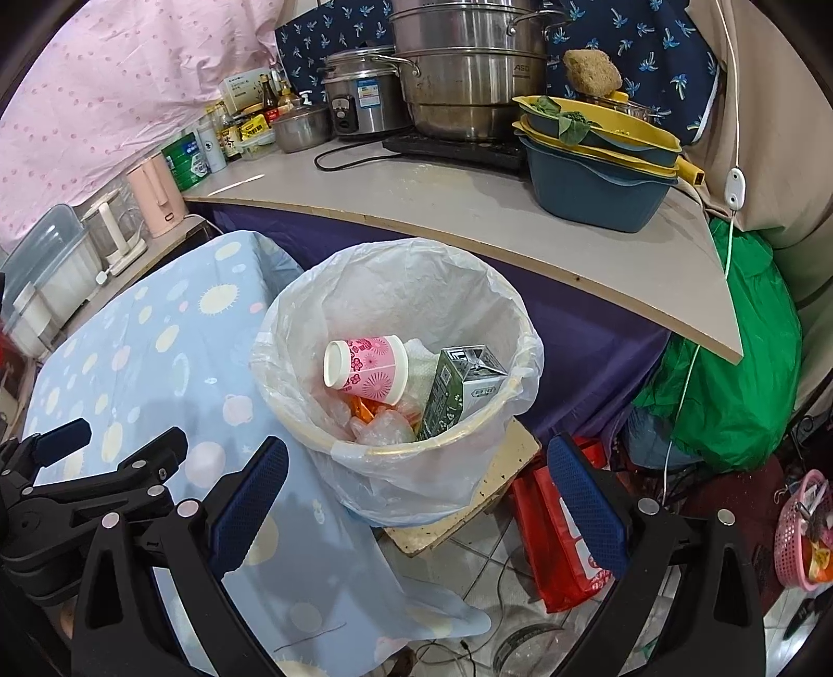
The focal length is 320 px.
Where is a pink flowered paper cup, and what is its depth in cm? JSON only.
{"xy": [367, 368], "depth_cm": 33.7}
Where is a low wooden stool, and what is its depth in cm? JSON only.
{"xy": [469, 516], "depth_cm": 43.0}
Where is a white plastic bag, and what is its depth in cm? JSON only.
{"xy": [417, 292], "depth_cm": 39.4}
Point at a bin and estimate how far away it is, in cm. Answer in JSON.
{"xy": [396, 375], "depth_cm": 36.0}
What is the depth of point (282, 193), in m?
0.510
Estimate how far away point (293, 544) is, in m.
0.196
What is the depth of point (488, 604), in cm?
66.2
